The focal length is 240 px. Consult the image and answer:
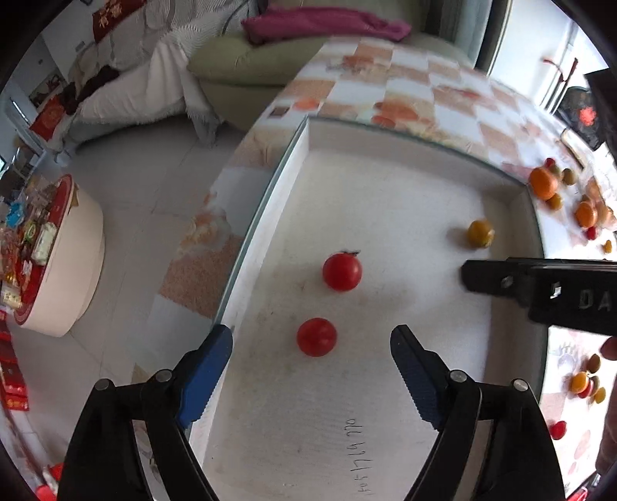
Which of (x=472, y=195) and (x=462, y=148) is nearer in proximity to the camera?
(x=472, y=195)

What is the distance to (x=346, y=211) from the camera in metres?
0.168

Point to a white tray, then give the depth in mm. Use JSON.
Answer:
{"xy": [386, 181], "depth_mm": 177}

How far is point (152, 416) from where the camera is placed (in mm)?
48

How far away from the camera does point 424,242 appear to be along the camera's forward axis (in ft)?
0.510

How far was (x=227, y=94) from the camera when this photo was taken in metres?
0.680

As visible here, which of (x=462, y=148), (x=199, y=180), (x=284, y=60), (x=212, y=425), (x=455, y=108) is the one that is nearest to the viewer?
(x=212, y=425)

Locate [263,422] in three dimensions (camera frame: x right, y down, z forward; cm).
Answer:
(-2.8, 9.6, 11.9)

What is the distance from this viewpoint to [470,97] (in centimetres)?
24.1

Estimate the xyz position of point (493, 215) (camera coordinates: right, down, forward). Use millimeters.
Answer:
(162, -42, 163)

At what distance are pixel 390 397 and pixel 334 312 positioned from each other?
6.4 centimetres

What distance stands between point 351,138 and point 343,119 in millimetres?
18

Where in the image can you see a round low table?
[54, 256]

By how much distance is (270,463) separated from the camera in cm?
10.7

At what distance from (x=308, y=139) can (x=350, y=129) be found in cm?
3.7

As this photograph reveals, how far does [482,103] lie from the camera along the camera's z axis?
237 mm

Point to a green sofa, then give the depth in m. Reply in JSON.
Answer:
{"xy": [251, 66], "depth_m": 0.544}

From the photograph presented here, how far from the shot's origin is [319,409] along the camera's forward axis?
12.0cm

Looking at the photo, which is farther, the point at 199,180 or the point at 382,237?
the point at 199,180

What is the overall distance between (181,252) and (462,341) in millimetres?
217

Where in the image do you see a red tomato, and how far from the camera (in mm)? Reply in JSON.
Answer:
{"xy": [316, 336], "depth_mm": 119}
